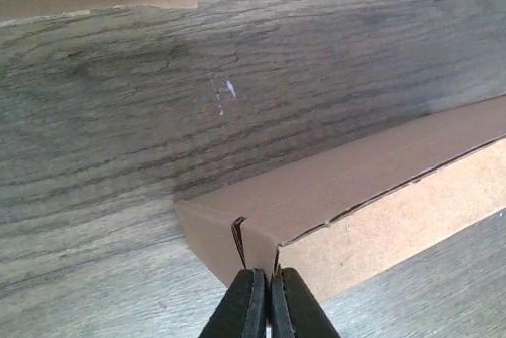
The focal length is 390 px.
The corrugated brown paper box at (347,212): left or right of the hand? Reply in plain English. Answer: To center on the corrugated brown paper box at (347,212), the arm must translate right.
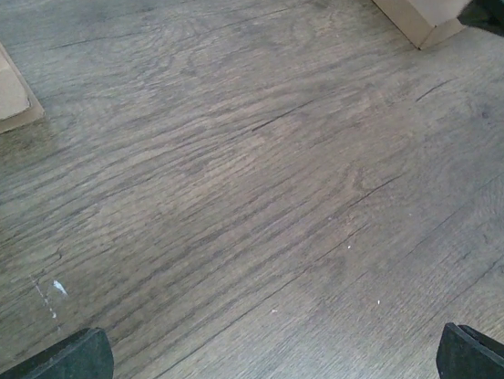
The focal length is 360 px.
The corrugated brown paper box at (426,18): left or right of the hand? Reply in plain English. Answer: To center on the corrugated brown paper box at (426,18), the arm must translate right.
